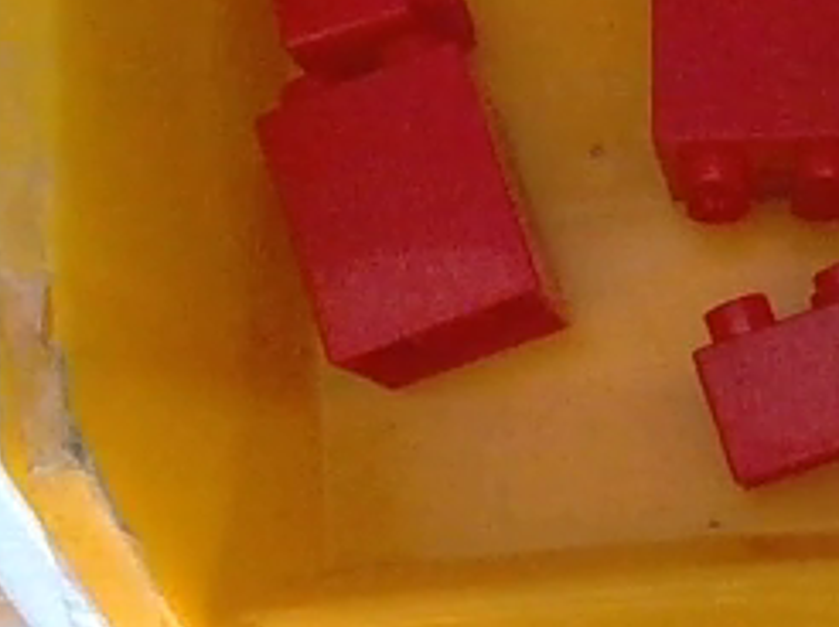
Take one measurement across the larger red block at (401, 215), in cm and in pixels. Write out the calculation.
Physical size ≈ 3.2 cm
Edges: (297, 253), (509, 177)
Size in the image = √((509 − 297)² + (253 − 177)²) = 225 px
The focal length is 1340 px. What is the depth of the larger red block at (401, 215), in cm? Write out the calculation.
Depth = focal length × physical size ÷ size in the image = 1340 × 3.2 ÷ 225 = 19.1 cm
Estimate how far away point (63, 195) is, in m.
0.148
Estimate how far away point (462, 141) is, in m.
0.186
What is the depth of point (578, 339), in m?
0.214
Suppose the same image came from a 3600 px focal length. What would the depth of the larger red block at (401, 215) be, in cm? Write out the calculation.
Depth = focal length × physical size ÷ size in the image = 3600 × 3.2 ÷ 225 = 51.2 cm
